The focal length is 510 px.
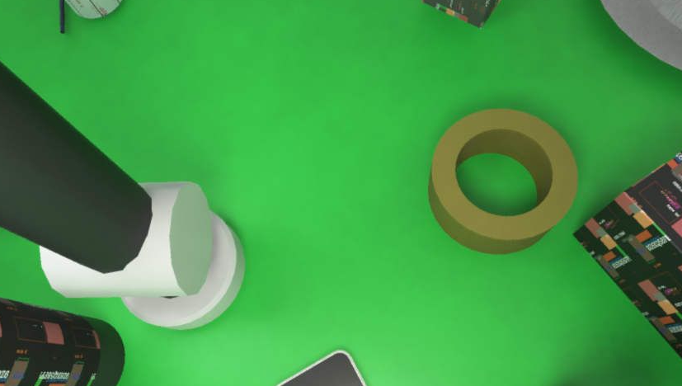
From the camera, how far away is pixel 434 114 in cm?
48.9

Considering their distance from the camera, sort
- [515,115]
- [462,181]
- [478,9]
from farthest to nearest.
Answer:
[478,9] → [462,181] → [515,115]

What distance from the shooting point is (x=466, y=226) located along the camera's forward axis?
0.399m

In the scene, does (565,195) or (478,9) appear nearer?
(565,195)

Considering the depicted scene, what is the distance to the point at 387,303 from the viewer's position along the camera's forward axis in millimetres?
432

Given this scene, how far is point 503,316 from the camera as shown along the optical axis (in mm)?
419

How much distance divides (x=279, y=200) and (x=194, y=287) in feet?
0.457

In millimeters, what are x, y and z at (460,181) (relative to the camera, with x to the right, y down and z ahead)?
(108, -11, 463)

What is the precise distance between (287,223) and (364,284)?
0.295 ft

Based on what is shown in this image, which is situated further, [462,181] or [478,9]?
[478,9]

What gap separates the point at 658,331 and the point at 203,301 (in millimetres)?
360

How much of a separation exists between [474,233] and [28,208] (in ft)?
0.978

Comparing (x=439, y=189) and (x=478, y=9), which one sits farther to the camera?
(x=478, y=9)

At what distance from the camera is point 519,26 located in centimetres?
51.4

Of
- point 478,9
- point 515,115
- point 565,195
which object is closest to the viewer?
point 565,195

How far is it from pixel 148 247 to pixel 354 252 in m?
0.186

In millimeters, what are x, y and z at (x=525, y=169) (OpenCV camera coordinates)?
(166, -21, 461)

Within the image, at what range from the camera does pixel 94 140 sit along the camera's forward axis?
0.515m

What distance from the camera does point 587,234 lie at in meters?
0.414

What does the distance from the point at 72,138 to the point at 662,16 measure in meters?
0.526

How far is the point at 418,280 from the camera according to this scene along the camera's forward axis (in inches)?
17.16

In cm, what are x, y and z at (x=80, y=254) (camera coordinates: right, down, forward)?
(-14.7, 3.5, 28.9)

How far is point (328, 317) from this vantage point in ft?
1.418
